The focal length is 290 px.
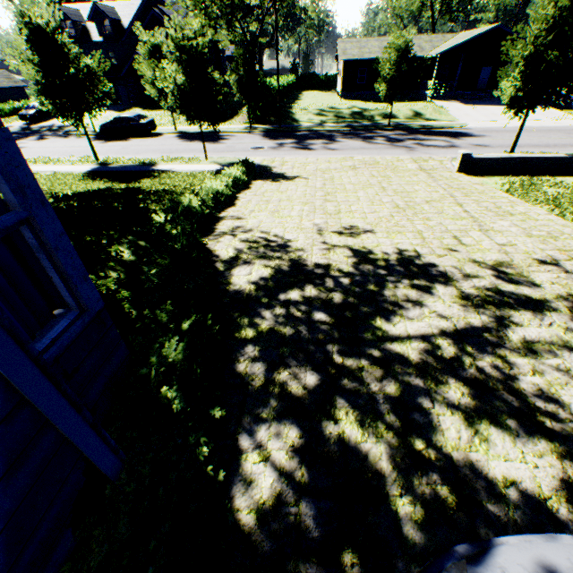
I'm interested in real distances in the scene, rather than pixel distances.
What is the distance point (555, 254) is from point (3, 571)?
883cm

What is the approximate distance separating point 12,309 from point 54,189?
43.1 feet

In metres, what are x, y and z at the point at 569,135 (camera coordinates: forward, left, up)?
(20.03, -19.81, 10.55)

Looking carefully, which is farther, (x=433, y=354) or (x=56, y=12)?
(x=56, y=12)

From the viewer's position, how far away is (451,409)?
3449 millimetres

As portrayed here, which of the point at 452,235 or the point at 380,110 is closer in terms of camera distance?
the point at 452,235

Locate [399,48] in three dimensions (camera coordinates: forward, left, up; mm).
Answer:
(20922, -8271, 17359)

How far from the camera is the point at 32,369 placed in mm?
1625

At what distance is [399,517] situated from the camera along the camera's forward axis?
2.64 m

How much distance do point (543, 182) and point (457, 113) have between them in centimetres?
2142

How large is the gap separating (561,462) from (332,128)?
26.9 m

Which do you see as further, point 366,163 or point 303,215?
point 366,163

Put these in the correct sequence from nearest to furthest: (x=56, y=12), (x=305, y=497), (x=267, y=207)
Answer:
(x=305, y=497)
(x=267, y=207)
(x=56, y=12)

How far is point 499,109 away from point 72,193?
3752 cm

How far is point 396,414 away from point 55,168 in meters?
21.7

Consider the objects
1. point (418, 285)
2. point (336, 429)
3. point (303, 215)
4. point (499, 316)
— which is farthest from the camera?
point (303, 215)

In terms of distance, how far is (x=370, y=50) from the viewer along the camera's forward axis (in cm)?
3603

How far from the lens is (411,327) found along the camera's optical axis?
4.55 metres

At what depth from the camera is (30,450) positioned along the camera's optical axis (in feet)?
5.41

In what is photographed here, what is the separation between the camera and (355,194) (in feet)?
35.2

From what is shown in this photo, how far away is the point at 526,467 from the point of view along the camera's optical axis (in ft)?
9.62

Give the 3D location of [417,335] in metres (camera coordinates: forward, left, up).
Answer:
(4.41, -2.02, -0.75)

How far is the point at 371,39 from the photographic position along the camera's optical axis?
38.0 metres
